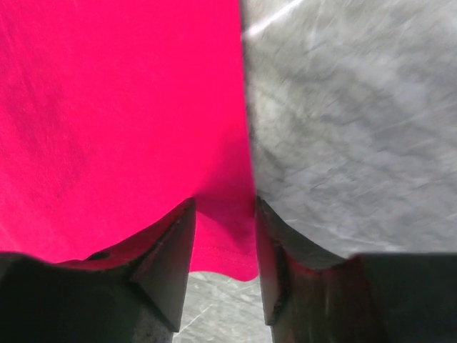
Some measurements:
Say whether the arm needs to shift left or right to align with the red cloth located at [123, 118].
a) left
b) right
a
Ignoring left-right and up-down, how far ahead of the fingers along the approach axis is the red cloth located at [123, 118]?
1.8 centimetres.
